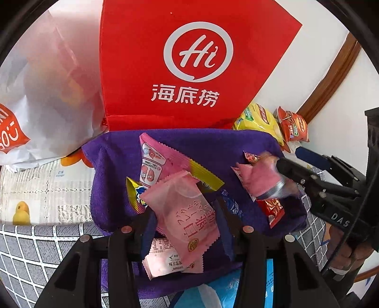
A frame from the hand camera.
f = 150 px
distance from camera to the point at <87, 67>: 5.6 inches
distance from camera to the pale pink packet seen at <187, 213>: 4.1 inches
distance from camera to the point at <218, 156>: 9.8 inches
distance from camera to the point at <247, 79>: 6.7 inches
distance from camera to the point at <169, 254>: 5.3 inches
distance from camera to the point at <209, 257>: 6.1 inches
